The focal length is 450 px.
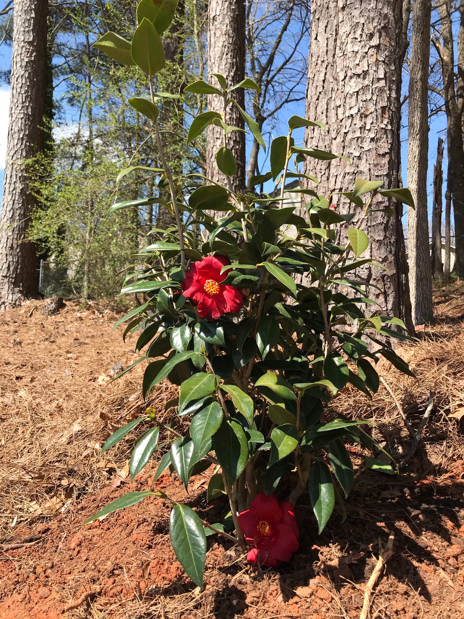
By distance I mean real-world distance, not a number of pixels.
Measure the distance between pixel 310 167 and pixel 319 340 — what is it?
1390 millimetres

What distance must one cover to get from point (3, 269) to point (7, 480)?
16.0 ft

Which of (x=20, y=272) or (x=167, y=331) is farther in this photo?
(x=20, y=272)

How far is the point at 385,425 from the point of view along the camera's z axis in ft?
6.05

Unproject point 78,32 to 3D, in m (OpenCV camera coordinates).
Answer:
(-4.22, -7.60, 12.37)

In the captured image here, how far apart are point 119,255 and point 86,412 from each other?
4798 mm

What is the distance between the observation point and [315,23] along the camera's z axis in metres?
2.49

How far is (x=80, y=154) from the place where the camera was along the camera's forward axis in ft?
25.4

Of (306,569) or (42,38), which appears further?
(42,38)

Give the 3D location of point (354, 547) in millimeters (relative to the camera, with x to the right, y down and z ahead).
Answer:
(362, 705, 1336)

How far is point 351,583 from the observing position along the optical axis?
4.00 feet

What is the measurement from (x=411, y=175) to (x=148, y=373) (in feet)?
18.9

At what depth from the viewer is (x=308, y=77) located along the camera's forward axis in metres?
2.54

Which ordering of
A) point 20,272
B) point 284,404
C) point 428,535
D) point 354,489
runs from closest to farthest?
point 284,404
point 428,535
point 354,489
point 20,272

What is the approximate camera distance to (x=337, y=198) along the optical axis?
89.4 inches

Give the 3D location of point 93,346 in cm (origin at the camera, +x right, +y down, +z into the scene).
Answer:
(-128, 34, 417)

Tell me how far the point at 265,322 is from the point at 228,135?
11.7 feet

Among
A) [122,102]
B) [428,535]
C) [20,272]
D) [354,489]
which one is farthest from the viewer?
[122,102]

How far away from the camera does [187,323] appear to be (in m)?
1.21

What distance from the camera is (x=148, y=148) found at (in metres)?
7.66

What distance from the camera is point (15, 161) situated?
21.1 feet

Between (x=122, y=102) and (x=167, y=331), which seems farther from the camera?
(x=122, y=102)

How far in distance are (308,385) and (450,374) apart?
116cm
